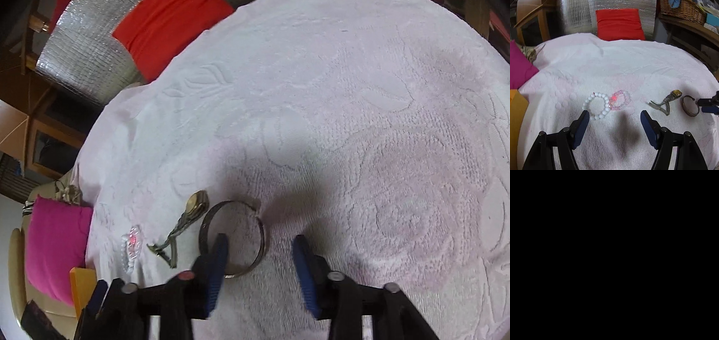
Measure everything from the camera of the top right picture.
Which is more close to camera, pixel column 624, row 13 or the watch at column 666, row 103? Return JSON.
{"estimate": "watch at column 666, row 103"}
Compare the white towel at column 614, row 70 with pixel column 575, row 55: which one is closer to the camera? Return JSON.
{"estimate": "white towel at column 614, row 70"}
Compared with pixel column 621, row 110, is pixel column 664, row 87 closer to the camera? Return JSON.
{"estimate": false}
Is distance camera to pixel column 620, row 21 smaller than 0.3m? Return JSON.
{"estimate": false}
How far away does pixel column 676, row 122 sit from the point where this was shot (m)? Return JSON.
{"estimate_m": 0.138}
